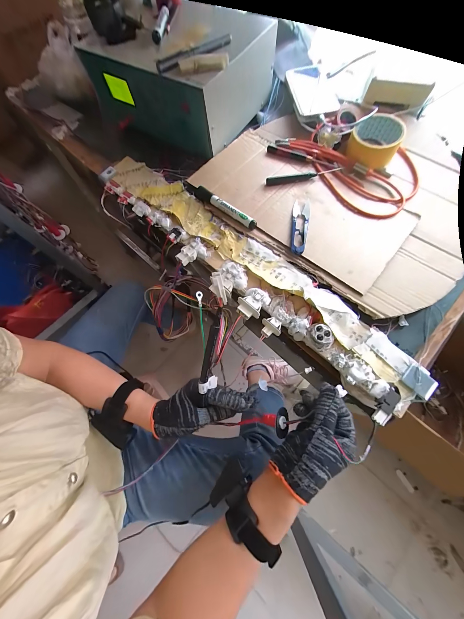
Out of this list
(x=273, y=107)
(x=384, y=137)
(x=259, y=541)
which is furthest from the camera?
(x=273, y=107)

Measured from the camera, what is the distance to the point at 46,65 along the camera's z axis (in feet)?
2.06

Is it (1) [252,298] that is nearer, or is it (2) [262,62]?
(1) [252,298]

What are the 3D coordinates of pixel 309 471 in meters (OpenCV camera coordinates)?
(0.085, 0.176, 0.234)

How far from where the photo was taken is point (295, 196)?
40.2 centimetres

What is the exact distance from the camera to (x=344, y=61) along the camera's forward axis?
20.52 inches

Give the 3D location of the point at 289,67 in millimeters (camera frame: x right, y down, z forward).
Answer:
(142, -596, 529)

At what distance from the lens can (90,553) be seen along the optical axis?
8.58 inches

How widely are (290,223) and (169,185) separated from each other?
254mm

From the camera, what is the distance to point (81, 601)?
0.17 metres

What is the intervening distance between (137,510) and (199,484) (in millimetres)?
151

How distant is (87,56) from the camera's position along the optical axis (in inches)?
18.33

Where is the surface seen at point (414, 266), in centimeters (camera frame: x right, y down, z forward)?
(29.5, -6.9, 34.7)

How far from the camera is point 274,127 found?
520 millimetres

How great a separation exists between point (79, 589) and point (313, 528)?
2.865 ft

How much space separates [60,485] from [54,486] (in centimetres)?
1.3

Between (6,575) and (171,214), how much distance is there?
0.44m

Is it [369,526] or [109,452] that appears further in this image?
[369,526]

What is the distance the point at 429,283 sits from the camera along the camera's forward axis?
1.099 ft

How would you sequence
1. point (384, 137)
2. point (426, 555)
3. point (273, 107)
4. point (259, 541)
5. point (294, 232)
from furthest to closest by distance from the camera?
point (426, 555) > point (273, 107) > point (384, 137) > point (294, 232) > point (259, 541)

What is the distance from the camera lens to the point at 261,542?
23.6cm

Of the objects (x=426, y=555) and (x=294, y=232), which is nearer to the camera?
(x=294, y=232)

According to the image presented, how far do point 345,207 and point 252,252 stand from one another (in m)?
0.20
